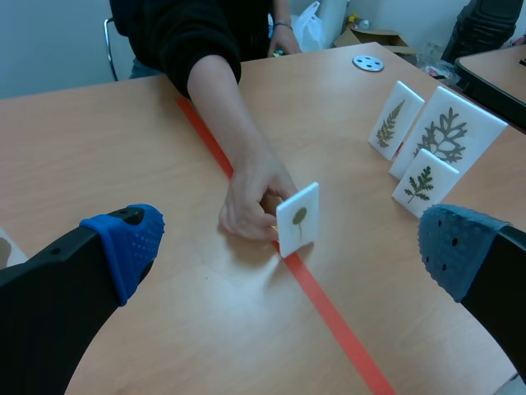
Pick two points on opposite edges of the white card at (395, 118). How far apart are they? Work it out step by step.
Physical size ~ 10.9 cm
Edges: (378, 150), (411, 90)
Size in pixels = sqrt((411 - 378)**2 + (150 - 90)**2) = 68 px
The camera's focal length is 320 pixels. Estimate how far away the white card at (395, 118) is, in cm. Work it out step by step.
Distance from the camera = focal length * physical size / size in pixels = 320 * 10.9 / 68 = 51.3 cm
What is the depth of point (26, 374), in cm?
6.2
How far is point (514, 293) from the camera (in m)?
0.076
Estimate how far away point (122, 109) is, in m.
0.545
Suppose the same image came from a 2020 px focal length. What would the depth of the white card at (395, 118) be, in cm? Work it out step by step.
Distance from the camera = focal length * physical size / size in pixels = 2020 * 10.9 / 68 = 323.8 cm
